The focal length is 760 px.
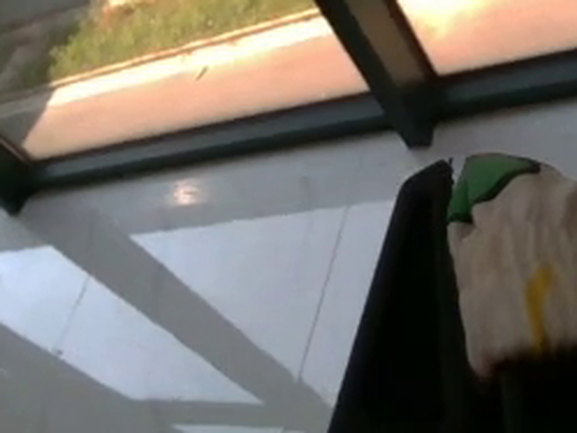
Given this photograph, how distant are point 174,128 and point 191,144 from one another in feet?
0.296

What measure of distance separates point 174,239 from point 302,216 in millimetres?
298

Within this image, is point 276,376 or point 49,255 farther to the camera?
point 49,255

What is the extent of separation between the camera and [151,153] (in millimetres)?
1733

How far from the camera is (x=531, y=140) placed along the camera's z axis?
1253 millimetres

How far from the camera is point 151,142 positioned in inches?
69.06

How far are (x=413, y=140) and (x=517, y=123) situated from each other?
18.6cm

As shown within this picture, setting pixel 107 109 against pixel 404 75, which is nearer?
pixel 404 75

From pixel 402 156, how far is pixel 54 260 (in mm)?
826

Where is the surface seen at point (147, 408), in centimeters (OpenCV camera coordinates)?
(-23.8, 33.2, 135.5)

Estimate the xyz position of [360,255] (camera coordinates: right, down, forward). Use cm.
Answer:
(12.5, 6.7, 128.8)

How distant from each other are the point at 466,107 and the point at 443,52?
0.119m

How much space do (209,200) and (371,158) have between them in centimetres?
36.6

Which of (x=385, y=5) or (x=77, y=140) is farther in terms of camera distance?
(x=77, y=140)

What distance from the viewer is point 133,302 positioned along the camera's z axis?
152.3cm

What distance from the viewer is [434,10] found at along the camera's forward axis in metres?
1.358

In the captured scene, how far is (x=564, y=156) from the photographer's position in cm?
120.7

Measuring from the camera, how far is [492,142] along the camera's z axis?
1301 millimetres

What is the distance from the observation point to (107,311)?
1550mm

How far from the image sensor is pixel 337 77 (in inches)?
58.81

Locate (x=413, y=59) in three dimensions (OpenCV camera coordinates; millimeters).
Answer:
(223, -280, 1321)
